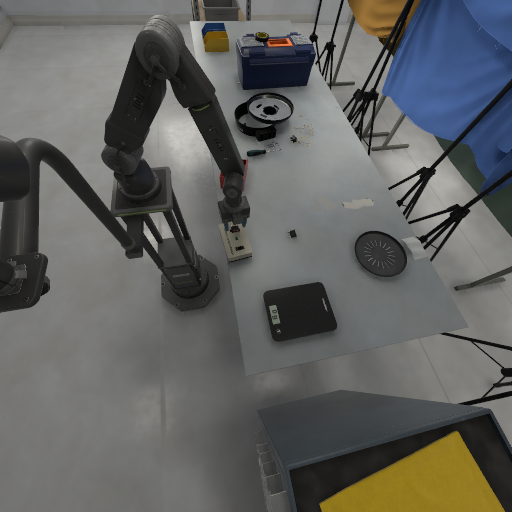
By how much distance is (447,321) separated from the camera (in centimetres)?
81.3

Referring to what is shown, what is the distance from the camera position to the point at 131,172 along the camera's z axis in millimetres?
680

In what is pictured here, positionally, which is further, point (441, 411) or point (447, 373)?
point (447, 373)

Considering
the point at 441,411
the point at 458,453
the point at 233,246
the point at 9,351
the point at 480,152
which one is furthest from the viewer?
the point at 9,351

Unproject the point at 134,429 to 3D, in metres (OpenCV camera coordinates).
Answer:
(-0.633, 0.903, 1.227)

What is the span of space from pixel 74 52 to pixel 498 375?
5093mm

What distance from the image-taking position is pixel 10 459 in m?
1.146

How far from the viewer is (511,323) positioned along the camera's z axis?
160.7 cm

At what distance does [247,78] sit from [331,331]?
1398mm

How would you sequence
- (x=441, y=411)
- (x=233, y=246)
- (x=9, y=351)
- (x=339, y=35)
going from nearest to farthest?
(x=441, y=411) → (x=233, y=246) → (x=9, y=351) → (x=339, y=35)

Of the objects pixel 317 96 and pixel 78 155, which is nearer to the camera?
pixel 317 96

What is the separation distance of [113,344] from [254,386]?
2.859 ft

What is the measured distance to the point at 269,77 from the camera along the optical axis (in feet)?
4.426

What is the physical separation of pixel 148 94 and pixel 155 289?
1.294 m

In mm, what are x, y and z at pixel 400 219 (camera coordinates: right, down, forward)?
(618, -156, 1007)

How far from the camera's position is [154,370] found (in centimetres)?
135.5

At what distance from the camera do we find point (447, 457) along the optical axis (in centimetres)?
46.6

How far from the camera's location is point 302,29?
3.513m

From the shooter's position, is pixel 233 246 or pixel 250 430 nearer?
pixel 233 246

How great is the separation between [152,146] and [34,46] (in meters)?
2.413

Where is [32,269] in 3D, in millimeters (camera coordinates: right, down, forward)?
(-228, 14, 240)

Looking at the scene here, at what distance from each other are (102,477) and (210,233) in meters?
1.459

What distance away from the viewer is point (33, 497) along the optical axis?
1.091 meters
